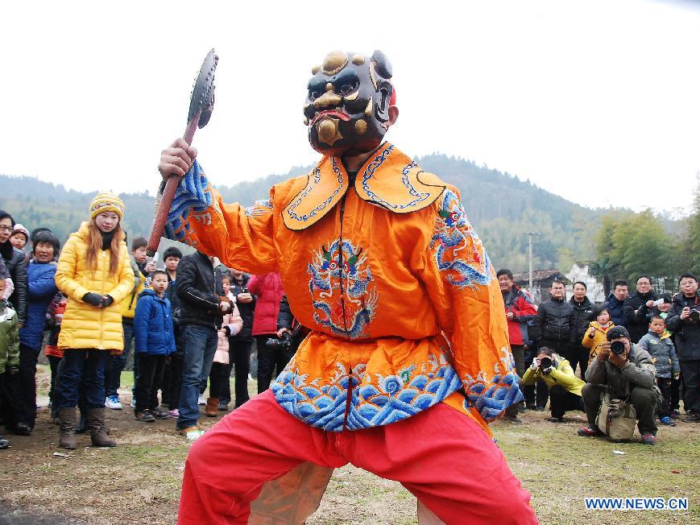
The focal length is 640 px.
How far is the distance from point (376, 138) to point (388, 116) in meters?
0.13

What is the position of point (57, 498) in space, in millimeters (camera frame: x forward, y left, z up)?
(3794, 1734, -1397)

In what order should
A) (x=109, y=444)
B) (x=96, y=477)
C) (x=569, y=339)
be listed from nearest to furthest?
(x=96, y=477) < (x=109, y=444) < (x=569, y=339)

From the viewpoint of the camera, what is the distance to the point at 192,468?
2.37 meters

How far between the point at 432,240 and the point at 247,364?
5182 mm

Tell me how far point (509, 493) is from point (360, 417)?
578mm

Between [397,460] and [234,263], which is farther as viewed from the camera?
[234,263]

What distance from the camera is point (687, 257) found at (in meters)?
32.1

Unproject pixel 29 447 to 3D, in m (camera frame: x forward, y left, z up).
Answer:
(5.06, 2.54, -1.46)

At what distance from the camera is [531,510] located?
7.18ft

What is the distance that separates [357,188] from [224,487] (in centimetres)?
125

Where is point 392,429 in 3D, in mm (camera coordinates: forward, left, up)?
(2364, -158, -617)

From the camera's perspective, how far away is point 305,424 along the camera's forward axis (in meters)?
2.49

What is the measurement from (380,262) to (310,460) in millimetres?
803

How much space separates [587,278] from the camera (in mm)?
40372

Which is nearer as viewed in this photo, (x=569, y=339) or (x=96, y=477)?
(x=96, y=477)

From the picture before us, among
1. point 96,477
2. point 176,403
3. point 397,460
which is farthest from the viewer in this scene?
point 176,403

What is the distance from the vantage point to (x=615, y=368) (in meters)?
6.59

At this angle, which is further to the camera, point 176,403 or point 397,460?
point 176,403

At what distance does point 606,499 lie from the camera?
4.19 meters

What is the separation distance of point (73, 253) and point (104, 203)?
0.48 metres

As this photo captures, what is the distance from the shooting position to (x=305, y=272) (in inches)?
103

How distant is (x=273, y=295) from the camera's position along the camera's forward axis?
23.7 feet
